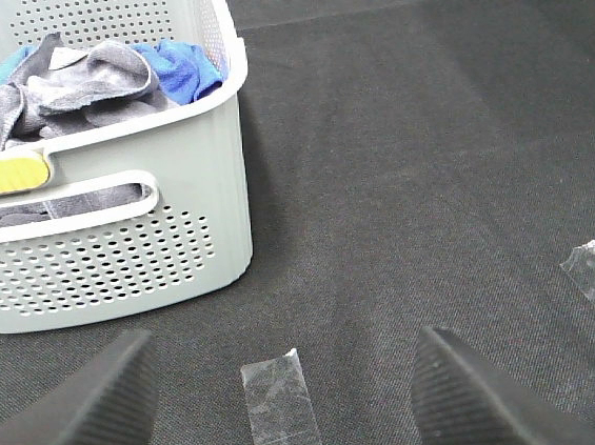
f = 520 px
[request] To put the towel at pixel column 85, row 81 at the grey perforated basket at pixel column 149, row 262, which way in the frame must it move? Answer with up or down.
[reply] down
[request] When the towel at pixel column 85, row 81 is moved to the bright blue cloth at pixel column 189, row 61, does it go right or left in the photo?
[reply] right
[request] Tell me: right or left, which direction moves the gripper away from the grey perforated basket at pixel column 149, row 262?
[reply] right
